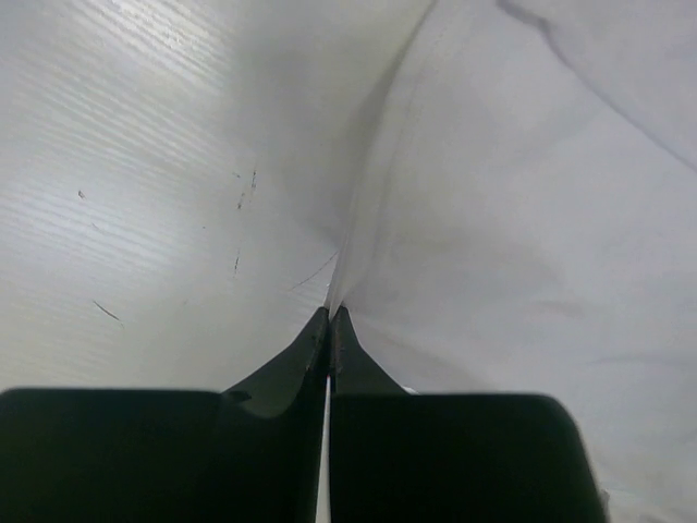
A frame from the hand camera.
Tell me: the spot at (100, 41) or the spot at (648, 155), which is nearer the camera?
Answer: the spot at (100, 41)
Quick sanity check: the spot at (11, 377) more than 12 inches out from the camera? Return a boolean.
Answer: false
what is distance of the spot at (351, 34) to the camera
Spell it out.
Answer: seven inches
